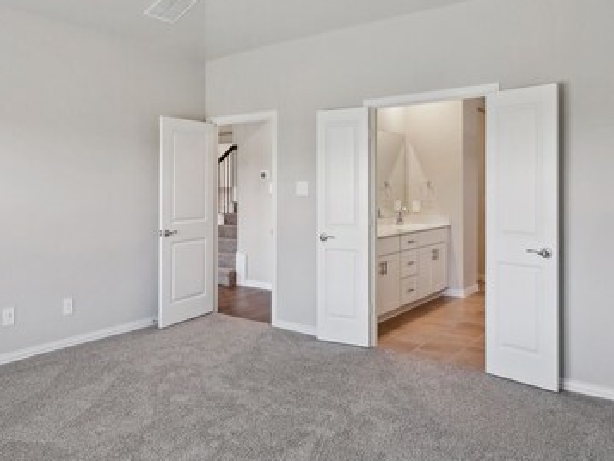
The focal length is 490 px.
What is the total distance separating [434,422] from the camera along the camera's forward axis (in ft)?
9.98

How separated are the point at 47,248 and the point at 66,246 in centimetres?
17

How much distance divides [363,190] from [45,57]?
286 cm

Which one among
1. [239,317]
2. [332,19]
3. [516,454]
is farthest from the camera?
[239,317]

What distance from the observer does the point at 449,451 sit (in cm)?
272

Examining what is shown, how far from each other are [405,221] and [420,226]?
2.15 feet

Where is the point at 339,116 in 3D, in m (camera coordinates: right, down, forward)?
(0.26, -1.00, 4.36)

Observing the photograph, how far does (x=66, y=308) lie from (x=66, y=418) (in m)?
1.44

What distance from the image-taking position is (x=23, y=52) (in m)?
3.56

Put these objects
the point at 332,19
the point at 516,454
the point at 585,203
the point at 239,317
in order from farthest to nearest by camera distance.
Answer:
the point at 239,317 → the point at 332,19 → the point at 585,203 → the point at 516,454

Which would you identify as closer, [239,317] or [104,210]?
[104,210]

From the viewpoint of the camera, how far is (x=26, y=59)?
11.8ft

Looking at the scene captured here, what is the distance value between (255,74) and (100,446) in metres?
3.64

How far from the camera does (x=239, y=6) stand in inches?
166

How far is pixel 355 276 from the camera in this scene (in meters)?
4.39

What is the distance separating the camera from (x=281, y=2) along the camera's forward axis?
409cm

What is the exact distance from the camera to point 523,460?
269 cm

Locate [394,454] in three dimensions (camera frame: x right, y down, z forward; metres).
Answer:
(0.42, 1.12, 2.65)

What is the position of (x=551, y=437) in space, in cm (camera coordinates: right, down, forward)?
(127, 110, 294)

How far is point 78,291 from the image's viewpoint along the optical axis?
408 centimetres

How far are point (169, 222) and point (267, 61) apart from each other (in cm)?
186

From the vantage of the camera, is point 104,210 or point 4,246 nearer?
point 4,246

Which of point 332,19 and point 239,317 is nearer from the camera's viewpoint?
point 332,19
